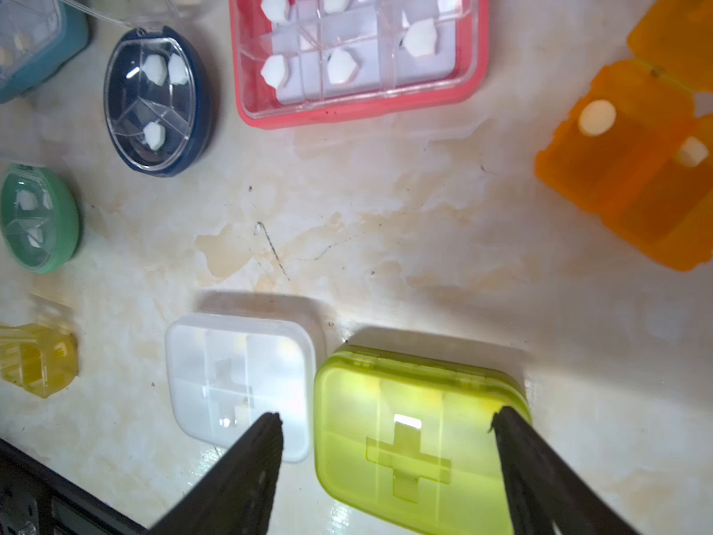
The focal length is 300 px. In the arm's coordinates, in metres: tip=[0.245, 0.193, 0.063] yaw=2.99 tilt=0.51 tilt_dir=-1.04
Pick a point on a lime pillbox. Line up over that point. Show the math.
Lime pillbox: at (416, 430)
Going straight down, the gripper lands at: (420, 377)
Offset right in the picture: about -0.001 m
Offset up in the picture: about -0.021 m
Picture right, in the arm's axes = (cos(yaw), sin(yaw)) = (cos(2.99), sin(2.99)) = (-0.989, 0.151)
Picture up, in the arm's axes = (-sin(yaw), cos(yaw)) = (-0.151, -0.989)
Move = offset right * picture right + offset up * picture up = -0.001 * (-0.989, 0.151) + (-0.021) * (-0.151, -0.989) = (0.004, 0.021) m
Goal = tip + move = (0.245, 0.193) + (0.004, 0.021) = (0.249, 0.214) m
Distance to move = sqrt(0.004^2 + 0.021^2) = 0.021 m
Lined up before the move (within 0.02 m)? 0.021 >= 0.02, so no
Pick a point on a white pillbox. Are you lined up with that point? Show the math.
White pillbox: at (239, 376)
Going straight down, the gripper lands at: (420, 377)
Offset right in the picture: about -0.098 m
Offset up in the picture: about -0.013 m
Picture right, in the arm's axes = (cos(yaw), sin(yaw)) = (cos(2.99), sin(2.99)) = (-0.989, 0.151)
Picture up, in the arm's axes = (-sin(yaw), cos(yaw)) = (-0.151, -0.989)
Move = offset right * picture right + offset up * picture up = -0.098 * (-0.989, 0.151) + (-0.013) * (-0.151, -0.989) = (0.099, -0.002) m
Goal = tip + move = (0.245, 0.193) + (0.099, -0.002) = (0.344, 0.191) m
Distance to move = sqrt(0.099^2 + (-0.002)^2) = 0.099 m
Lined up (within 0.02 m)? 0.099 >= 0.02, so no
